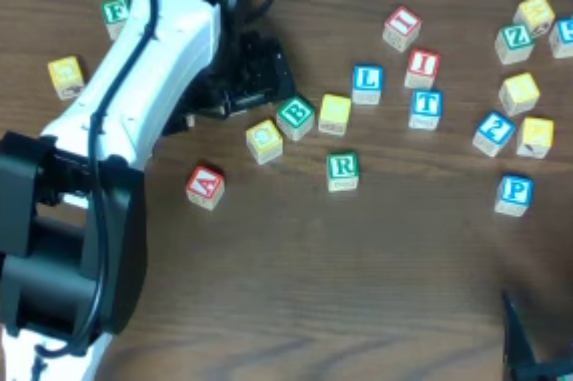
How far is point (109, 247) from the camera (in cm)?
56.0
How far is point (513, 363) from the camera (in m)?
0.709
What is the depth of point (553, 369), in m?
0.702
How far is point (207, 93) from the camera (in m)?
0.841
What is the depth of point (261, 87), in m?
0.857
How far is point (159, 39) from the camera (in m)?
0.634
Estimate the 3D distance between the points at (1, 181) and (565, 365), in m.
0.437
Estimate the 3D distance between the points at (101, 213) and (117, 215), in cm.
1.0
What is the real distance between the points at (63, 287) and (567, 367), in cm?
38.4
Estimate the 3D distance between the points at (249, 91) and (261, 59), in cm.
3.4
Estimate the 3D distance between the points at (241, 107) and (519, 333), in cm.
33.3
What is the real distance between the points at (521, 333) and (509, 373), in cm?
3.4
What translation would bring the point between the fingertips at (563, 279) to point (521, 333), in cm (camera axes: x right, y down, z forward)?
-4.6, 4.1, -4.0
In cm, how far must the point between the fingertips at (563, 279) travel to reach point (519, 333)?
7.4
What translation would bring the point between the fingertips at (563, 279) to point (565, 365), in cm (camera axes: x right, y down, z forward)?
-1.9, 6.2, -6.5
